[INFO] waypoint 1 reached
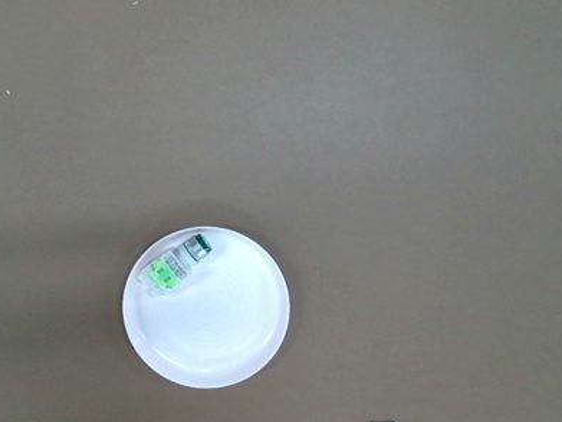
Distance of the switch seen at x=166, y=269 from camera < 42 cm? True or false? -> false
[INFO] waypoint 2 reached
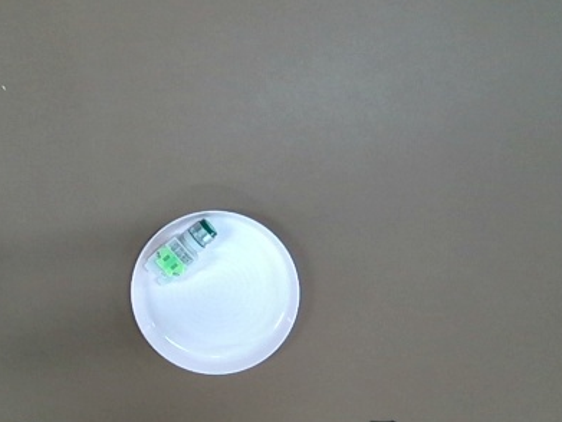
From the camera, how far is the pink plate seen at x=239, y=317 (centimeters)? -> approx. 62.2 cm
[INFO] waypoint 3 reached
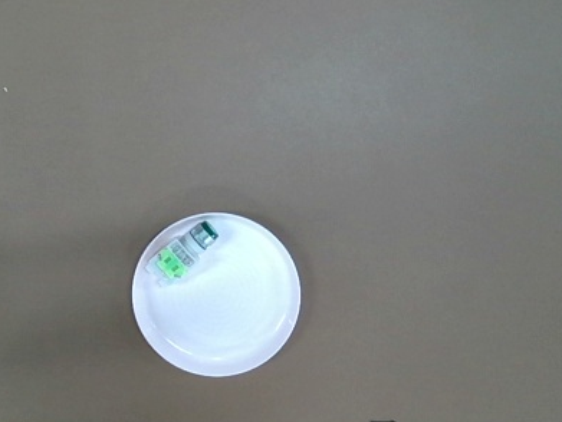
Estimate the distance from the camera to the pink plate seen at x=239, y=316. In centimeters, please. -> approx. 62.1 cm
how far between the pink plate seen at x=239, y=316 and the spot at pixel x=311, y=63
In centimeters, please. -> approx. 28.7 cm
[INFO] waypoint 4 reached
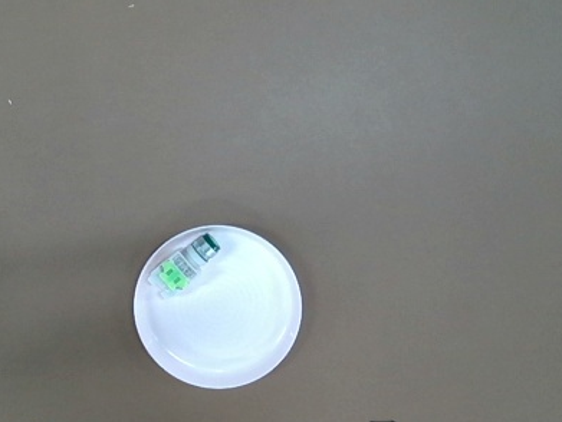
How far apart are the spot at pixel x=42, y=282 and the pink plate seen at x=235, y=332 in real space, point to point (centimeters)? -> approx. 22.5 cm
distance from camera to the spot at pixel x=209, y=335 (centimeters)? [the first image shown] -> approx. 62.5 cm
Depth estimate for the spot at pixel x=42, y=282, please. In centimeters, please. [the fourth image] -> approx. 60.8 cm
